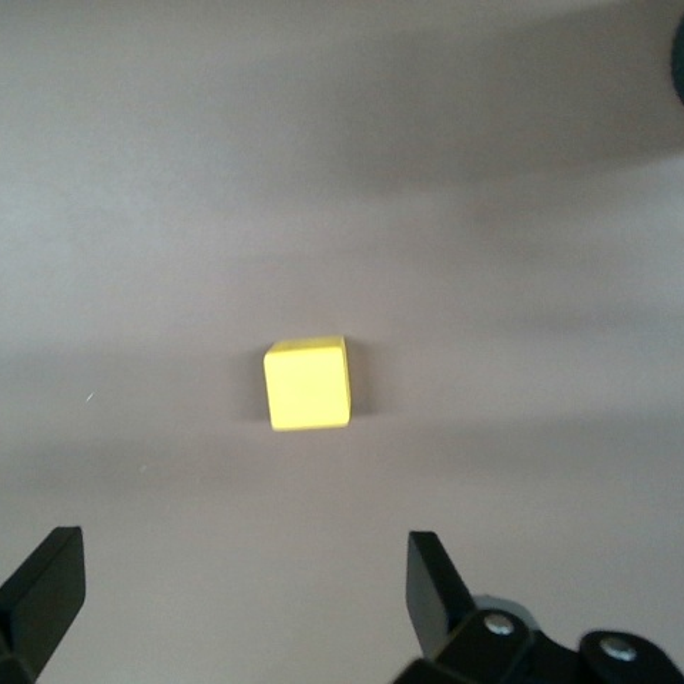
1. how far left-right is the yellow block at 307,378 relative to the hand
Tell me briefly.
Looks like 2.5 centimetres right.
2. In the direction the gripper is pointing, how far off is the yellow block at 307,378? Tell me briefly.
Looks like 18.2 centimetres.
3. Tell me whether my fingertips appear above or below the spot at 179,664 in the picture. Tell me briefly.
The fingertips appear above the spot at 179,664 in the picture.
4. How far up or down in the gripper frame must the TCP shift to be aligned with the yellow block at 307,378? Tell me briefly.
1.8 centimetres up in the wrist view.
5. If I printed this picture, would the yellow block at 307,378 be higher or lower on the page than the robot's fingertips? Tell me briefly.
In the picture, the yellow block at 307,378 appears higher than the robot's fingertips.
